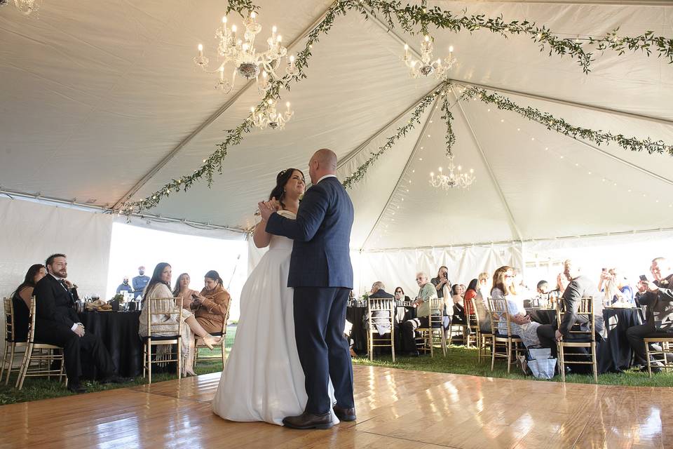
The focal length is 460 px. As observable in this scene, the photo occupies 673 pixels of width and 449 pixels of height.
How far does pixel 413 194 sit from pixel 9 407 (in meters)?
9.20

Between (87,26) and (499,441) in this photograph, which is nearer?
(499,441)

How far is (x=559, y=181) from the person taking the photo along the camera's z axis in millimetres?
9242

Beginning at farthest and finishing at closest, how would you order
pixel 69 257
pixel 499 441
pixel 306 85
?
pixel 69 257, pixel 306 85, pixel 499 441

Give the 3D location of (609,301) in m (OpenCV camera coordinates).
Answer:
(5.46, 1.54, 9.24)

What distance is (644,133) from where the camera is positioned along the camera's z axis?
6477mm

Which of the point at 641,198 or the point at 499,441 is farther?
the point at 641,198

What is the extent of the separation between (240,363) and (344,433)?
67cm

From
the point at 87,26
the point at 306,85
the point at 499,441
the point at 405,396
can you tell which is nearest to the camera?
the point at 499,441

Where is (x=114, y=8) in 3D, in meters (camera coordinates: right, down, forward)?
(-1.98, -1.93, 4.12)

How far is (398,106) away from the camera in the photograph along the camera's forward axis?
7637 millimetres

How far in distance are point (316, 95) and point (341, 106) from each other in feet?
2.02

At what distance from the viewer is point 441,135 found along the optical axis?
347 inches

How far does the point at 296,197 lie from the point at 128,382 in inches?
155

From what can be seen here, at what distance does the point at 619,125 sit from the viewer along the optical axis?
651 centimetres

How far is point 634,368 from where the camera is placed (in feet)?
20.7

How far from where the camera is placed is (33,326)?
187 inches

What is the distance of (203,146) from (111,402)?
15.7ft

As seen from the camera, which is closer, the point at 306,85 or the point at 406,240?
the point at 306,85

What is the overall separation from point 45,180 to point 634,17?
25.7ft

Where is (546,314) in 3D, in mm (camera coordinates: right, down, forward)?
(2720, 1167, 5984)

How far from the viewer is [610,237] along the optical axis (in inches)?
428

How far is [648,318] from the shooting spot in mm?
5742
